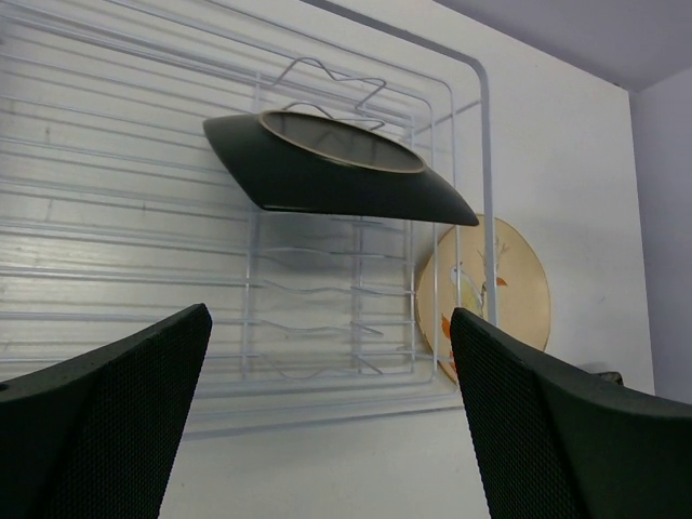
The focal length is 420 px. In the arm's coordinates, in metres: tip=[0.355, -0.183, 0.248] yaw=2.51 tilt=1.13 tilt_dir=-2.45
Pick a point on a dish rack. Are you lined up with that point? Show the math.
Dish rack: pixel (128, 227)
Spot straight below the gripper: (208, 328)
Gap right in the image ≈ -0.068 m
Gap up in the image ≈ 0.076 m
Image right, in the arm's axes = (cos(yaw), sin(yaw)) = (cos(2.51), sin(2.51)) = (-0.807, 0.590)
Image up, in the arm's axes = (-sin(yaw), cos(yaw)) = (-0.590, -0.807)
Move = gap right * image right + gap up * image up = -0.068 * (-0.807, 0.590) + 0.076 * (-0.590, -0.807) = (0.010, -0.101) m
Target = tip + move = (0.355, -0.183) + (0.010, -0.101) = (0.365, -0.284) m
Length of the move = sqrt(0.010^2 + (-0.101)^2) = 0.101 m
Lined up (within 0.02 m)? 0.101 >= 0.02, so no
